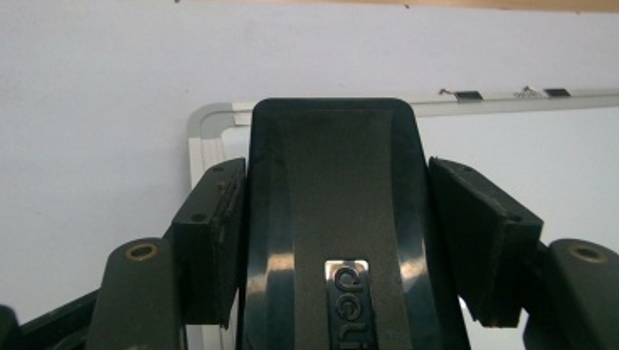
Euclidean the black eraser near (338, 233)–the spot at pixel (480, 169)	15.7 centimetres
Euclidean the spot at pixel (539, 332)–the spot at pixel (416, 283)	2.3 centimetres
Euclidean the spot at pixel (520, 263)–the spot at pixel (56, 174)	19.2 centimetres
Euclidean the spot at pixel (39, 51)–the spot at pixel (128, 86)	6.5 centimetres
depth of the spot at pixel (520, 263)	7.1 centimetres
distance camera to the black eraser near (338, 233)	8.3 centimetres
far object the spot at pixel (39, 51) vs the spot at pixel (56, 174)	the spot at pixel (39, 51)
